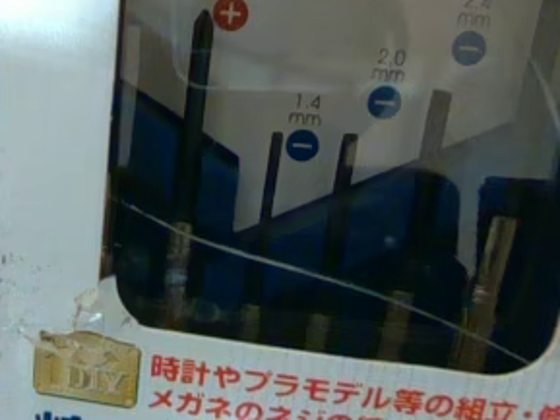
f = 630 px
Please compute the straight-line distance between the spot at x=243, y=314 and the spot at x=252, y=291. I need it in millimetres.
About 3 mm, straight-line.
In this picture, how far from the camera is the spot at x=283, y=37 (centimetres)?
It's 7.0 cm away.
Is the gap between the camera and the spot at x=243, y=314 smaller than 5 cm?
No
